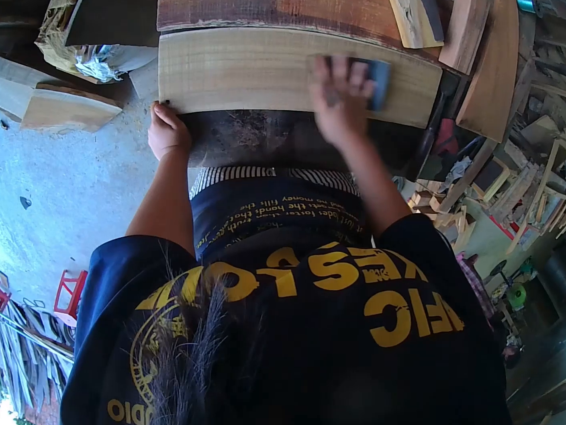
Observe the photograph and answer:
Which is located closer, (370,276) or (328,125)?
(370,276)

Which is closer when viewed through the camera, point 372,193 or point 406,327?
point 406,327

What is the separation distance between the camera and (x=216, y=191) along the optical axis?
0.41 m

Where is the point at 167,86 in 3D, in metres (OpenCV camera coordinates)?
(-0.192, -0.213, 0.342)

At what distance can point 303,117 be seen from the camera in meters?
0.43

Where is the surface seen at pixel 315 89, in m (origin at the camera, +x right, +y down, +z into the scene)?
(0.051, -0.199, 0.360)

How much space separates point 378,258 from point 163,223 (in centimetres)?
22.5

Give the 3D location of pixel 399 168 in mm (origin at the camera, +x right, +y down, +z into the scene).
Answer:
(261, -101, 505)

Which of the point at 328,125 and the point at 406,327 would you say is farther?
the point at 328,125

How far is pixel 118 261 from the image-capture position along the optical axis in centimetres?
19.7

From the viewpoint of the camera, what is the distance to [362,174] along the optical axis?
0.36 meters

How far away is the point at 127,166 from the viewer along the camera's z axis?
122.1 centimetres

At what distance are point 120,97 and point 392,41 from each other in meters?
1.18

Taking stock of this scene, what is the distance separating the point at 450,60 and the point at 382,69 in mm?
156

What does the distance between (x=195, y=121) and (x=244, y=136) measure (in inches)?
3.71

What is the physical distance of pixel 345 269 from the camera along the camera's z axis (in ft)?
0.57

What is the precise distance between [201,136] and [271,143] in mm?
132

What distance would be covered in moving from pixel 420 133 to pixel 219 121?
0.42 m

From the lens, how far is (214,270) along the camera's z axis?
0.16 meters

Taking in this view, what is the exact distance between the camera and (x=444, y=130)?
1.434 feet

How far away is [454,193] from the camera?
0.59 meters
